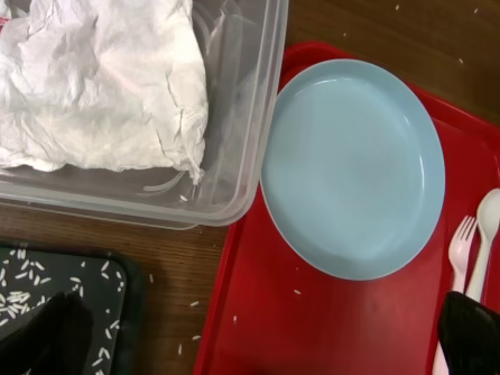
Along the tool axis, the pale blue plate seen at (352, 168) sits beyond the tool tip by 22.3 centimeters.
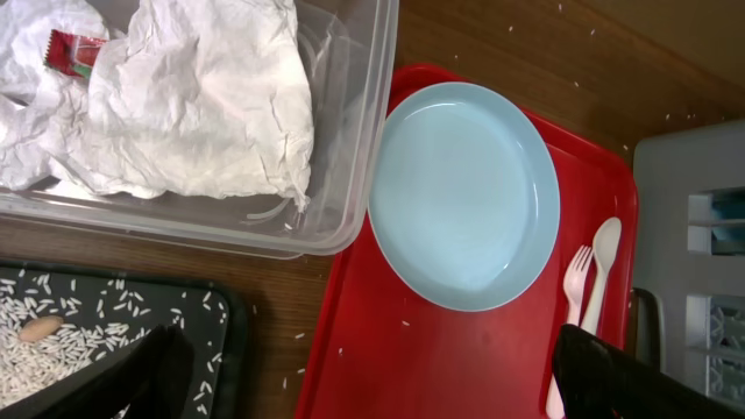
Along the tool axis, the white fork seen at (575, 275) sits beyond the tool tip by 22.0 centimeters.
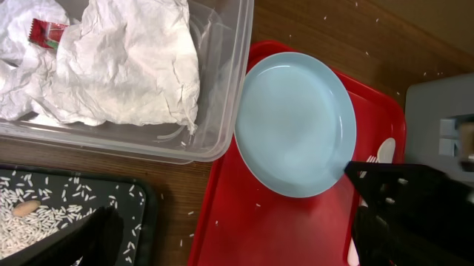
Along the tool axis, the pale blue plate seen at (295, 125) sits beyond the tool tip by 22.3 centimeters.
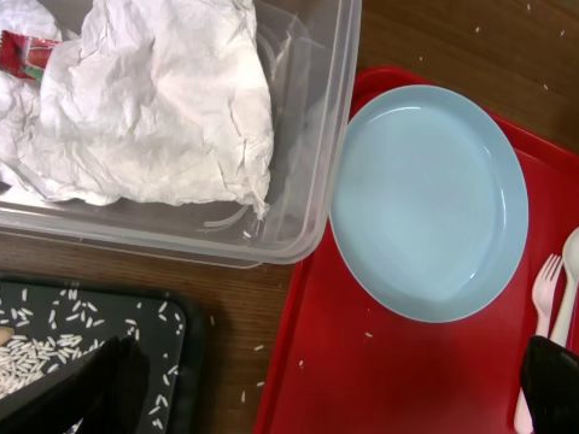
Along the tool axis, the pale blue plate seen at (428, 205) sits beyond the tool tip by 22.2 centimeters.
